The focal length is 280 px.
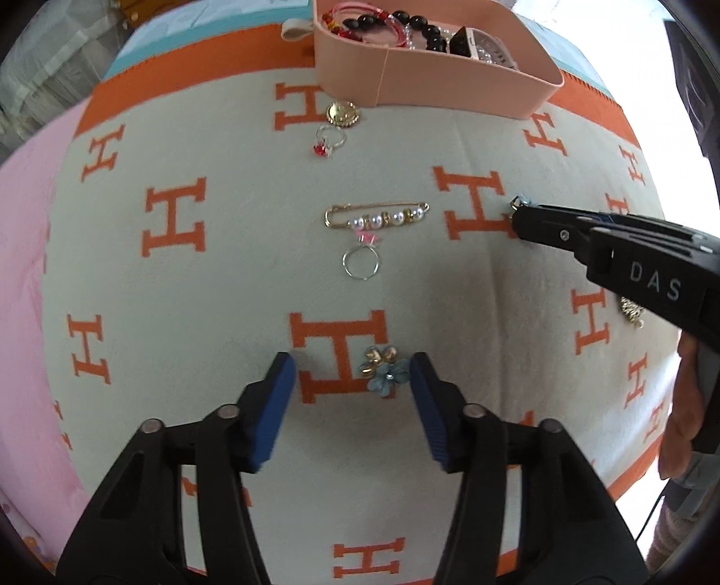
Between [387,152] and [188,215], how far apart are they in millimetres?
117

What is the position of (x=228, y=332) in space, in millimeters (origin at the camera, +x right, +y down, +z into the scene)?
(-62, 25, 126)

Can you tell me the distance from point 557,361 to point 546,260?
65 millimetres

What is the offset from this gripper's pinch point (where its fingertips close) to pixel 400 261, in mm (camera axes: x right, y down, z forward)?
(24, -45, 6)

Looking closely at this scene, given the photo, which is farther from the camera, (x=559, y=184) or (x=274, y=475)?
(x=559, y=184)

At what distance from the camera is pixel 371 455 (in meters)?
0.123

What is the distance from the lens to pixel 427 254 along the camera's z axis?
13.8cm

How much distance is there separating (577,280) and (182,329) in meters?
0.245

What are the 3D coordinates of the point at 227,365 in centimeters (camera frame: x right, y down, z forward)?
(-6.3, 4.2, 12.4)

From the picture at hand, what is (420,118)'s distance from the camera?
0.148m

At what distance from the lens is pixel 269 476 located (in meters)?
0.118

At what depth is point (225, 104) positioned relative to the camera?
5.56 inches

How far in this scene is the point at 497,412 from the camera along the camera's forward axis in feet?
0.427

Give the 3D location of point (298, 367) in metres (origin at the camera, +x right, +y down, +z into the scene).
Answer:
(-0.027, 0.041, 0.127)

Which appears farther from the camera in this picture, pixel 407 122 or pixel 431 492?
pixel 407 122

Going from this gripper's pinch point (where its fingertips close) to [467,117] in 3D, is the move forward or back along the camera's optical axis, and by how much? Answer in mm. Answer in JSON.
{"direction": "forward", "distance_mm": 21}

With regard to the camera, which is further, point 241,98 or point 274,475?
point 241,98

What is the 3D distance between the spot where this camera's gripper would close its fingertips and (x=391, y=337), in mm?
20

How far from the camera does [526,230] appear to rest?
0.127 metres

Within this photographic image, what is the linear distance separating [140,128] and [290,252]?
0.163 meters

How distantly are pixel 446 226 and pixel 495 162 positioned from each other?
63 millimetres

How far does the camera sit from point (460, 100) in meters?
0.141

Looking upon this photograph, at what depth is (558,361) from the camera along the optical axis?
0.136 m

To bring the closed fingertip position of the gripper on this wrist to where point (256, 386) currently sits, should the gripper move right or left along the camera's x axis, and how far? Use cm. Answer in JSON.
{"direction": "left", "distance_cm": 3.4}
